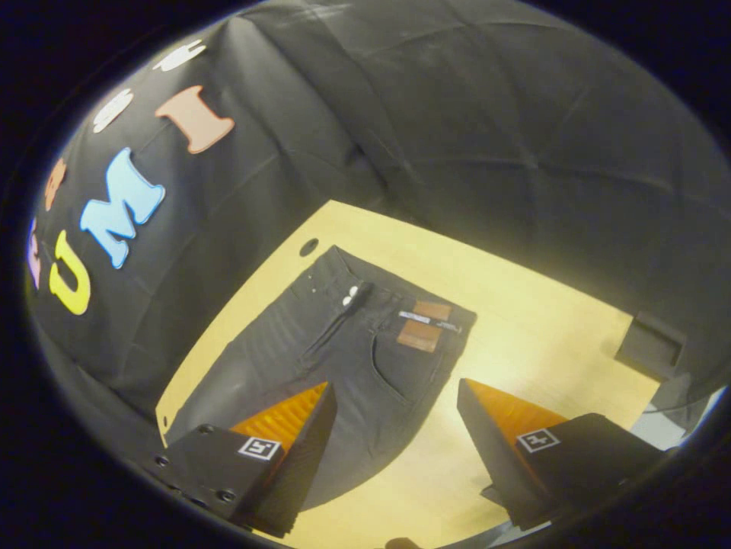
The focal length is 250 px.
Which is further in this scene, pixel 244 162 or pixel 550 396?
pixel 244 162

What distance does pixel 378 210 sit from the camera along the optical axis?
0.912m

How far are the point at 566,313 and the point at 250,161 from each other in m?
0.851

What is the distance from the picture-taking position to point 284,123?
60.9cm

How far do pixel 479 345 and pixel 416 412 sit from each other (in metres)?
0.101

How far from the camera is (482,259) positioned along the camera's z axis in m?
0.288

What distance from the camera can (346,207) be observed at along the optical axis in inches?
24.92

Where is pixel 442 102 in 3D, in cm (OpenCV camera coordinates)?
(15.7, -44.4, 40.2)

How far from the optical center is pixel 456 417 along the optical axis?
181 millimetres

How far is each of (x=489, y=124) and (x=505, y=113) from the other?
0.175ft

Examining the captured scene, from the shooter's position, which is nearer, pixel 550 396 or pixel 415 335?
pixel 550 396

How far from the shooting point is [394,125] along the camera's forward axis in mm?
548

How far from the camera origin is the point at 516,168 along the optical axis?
0.417 m

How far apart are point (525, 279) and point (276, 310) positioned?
0.426 m

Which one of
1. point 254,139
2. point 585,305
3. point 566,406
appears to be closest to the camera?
point 566,406

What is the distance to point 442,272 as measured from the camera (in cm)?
31.0

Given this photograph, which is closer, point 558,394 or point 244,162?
point 558,394

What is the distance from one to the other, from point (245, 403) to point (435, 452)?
0.342 metres

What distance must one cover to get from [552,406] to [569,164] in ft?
1.581

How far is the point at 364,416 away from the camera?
22.2cm

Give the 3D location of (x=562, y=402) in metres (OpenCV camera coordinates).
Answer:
(0.170, 0.129, 0.134)

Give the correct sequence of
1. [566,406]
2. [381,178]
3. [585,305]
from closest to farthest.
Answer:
1. [566,406]
2. [585,305]
3. [381,178]

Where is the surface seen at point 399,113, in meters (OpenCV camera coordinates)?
(0.073, -0.476, 0.506)
